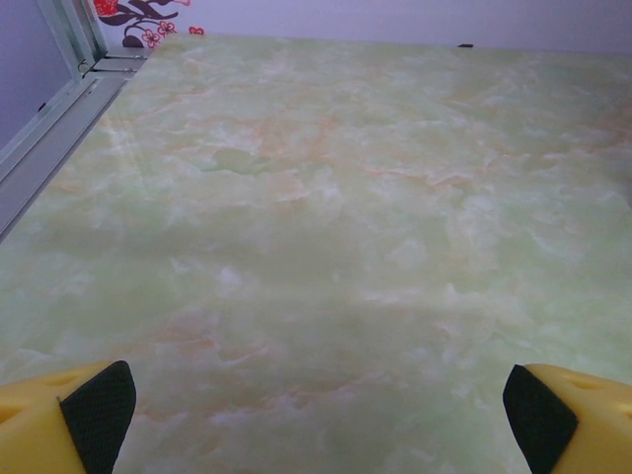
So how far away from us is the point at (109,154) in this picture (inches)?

Roughly 10.6 inches from the viewpoint.

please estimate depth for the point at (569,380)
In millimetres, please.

Around 79 millimetres.

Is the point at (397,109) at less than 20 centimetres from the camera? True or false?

False

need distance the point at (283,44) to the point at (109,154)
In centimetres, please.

I get 21.9 centimetres.

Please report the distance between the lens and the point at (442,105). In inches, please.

Approximately 12.7 inches.

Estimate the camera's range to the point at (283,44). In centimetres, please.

39.6 centimetres, roughly.

